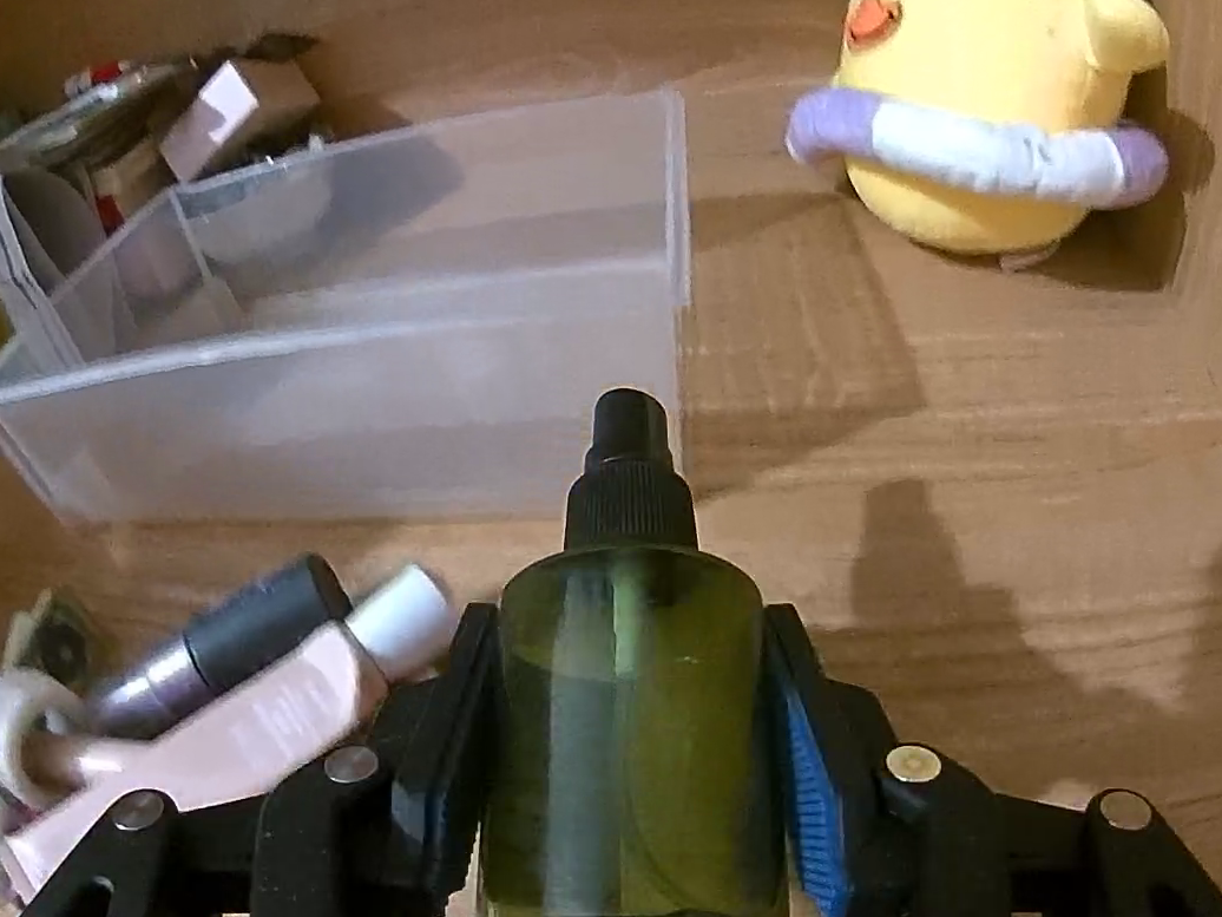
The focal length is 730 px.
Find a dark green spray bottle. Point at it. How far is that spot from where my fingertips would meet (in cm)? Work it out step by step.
Where the fingertips would meet: at (629, 647), depth ≈ 12.9 cm
Dark green spray bottle: at (634, 817), depth ≈ 7.6 cm
Forward = object depth − fingertip depth = 7.6 − 12.9 = -5.3 cm
Right of the fingertips ≈ 0.0 cm
Down from the fingertips ≈ 0.6 cm
Distance = √(forward² + right² + down²) = √((-5.3)² + 0.0² + 0.6²) = 5.3 cm
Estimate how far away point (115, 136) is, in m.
0.303
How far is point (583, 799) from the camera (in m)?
0.078
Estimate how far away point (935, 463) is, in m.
0.208
